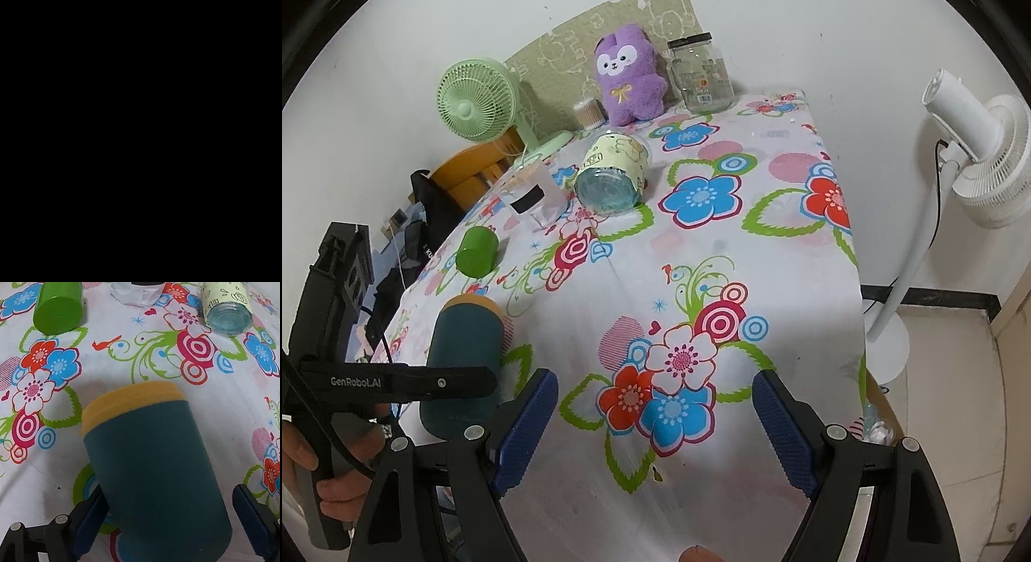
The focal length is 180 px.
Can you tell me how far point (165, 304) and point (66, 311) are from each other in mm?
132

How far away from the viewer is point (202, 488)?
77mm

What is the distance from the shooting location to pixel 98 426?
8.4cm

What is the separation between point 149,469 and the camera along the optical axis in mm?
74

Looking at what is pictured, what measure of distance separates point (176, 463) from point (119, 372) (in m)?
0.103

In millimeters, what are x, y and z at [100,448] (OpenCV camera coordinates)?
(-20, 12, 84)

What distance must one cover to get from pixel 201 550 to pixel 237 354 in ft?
0.727

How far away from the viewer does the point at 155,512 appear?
7.1cm

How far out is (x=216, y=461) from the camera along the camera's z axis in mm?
142

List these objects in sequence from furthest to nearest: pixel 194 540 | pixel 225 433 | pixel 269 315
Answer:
pixel 269 315 → pixel 225 433 → pixel 194 540

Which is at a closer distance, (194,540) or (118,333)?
(194,540)

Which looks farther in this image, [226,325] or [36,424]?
[226,325]

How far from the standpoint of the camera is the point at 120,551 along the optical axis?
10.5 cm

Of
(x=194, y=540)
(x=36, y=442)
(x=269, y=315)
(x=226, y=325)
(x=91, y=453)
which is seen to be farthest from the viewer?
(x=269, y=315)

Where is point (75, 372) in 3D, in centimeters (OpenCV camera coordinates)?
(-5.8, -4.3, 14.5)

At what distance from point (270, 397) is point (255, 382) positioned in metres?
0.032

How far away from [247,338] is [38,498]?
321 mm

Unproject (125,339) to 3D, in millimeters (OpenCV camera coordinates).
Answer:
(-17, -84, 165)

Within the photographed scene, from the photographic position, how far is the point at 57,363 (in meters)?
0.145

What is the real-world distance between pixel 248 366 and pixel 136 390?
184mm

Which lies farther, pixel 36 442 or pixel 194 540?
pixel 36 442

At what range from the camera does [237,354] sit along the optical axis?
0.634ft

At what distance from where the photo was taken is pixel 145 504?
7.2 centimetres
